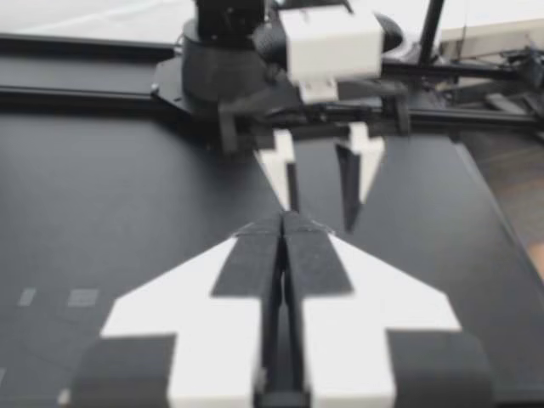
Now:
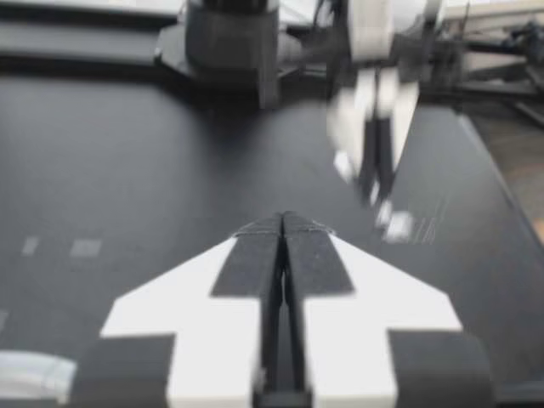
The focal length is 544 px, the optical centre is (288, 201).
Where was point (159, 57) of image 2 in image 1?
[156, 91]
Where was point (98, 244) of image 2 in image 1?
[95, 293]
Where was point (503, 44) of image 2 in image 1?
[500, 69]
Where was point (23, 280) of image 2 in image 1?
[20, 335]
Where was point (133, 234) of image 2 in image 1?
[130, 281]
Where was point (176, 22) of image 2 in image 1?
[173, 54]
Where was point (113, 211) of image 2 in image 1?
[110, 257]
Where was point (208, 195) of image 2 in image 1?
[206, 237]
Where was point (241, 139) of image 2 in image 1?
[239, 176]
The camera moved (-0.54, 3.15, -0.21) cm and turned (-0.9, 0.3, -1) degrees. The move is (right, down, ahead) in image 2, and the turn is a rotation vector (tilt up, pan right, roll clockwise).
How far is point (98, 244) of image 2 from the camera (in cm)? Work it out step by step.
In image 1: (95, 293)
Lens distortion: small
With the camera's turn undone = (95, 293) rotated by (0.9, -0.3, 1) degrees = (91, 281)
Parallax in y = 281 - 244 = 37 px
Pixels from centre = 281 - 201 = 80 px
Depth = (focal length · move down - pixels from centre · move ahead) / parallax = (544 · 3.15 - 80 · (-0.21)) / 37 = (1713.6 - (-16.8)) / 37 = 1730.4 / 37 = 46.8 cm
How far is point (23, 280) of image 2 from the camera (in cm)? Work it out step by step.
In image 1: (20, 335)
Lens distortion: small
With the camera's turn undone = (20, 335) rotated by (0.9, -0.3, 1) degrees = (15, 322)
Parallax in y = 322 - 280 = 42 px
Pixels from centre = 322 - 201 = 121 px
Depth = (focal length · move down - pixels from centre · move ahead) / parallax = (544 · 3.15 - 121 · (-0.21)) / 42 = (1713.6 - (-25.41)) / 42 = 1739.01 / 42 = 41.4 cm
